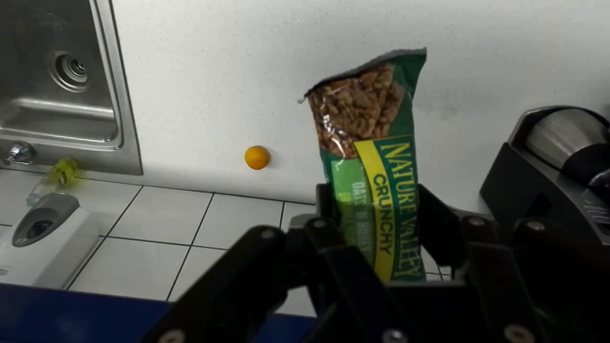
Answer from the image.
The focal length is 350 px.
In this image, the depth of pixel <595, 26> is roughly 0.709 m.
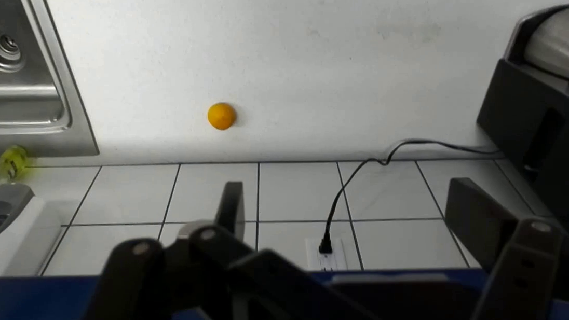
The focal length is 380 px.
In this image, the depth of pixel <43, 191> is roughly 0.888 m.
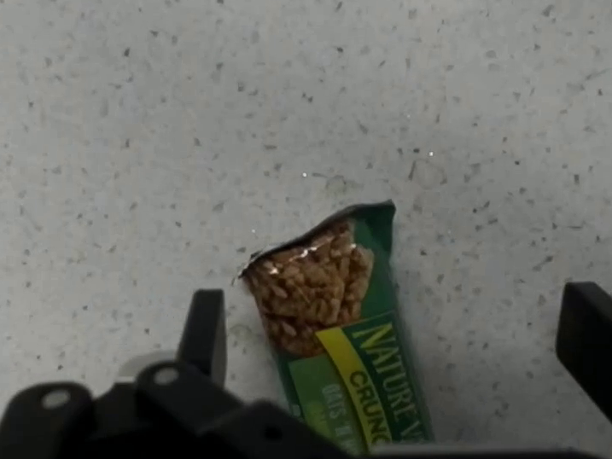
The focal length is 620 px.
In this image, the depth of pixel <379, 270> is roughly 0.189 m.
